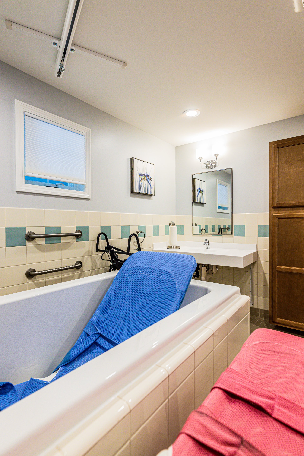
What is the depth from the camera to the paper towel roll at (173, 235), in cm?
296.9
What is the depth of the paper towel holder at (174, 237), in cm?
297.3
